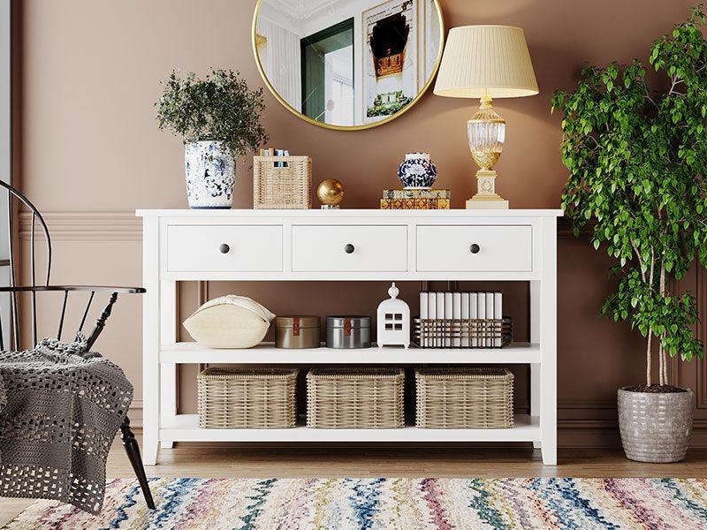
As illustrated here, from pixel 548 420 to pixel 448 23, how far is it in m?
1.59

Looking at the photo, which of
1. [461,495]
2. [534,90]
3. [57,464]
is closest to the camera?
[57,464]

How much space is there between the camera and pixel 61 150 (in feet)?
11.2

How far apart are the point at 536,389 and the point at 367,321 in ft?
2.30

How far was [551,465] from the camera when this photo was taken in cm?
304

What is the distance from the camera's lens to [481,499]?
260cm

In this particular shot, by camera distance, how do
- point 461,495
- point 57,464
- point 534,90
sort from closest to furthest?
point 57,464 < point 461,495 < point 534,90

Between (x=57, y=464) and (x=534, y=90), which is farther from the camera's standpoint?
(x=534, y=90)

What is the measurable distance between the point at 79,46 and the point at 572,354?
7.67 feet

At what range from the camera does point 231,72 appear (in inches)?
132

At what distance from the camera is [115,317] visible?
3.42 m

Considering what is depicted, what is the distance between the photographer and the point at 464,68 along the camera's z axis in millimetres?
3090

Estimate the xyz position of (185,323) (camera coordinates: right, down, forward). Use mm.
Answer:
(-602, 210, 3020)

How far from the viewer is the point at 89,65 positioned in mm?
3399

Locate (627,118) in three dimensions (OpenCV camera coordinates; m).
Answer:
(0.97, -0.52, 3.02)

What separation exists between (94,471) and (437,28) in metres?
2.15

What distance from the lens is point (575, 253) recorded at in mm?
3392

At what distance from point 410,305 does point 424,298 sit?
0.34 metres

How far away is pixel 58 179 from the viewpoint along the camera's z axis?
11.1 feet

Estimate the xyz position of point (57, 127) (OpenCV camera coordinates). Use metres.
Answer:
(-1.20, -0.56, 3.40)

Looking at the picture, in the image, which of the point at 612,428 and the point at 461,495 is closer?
the point at 461,495

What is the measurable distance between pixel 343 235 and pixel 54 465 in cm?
131

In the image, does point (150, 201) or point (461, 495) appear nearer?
point (461, 495)
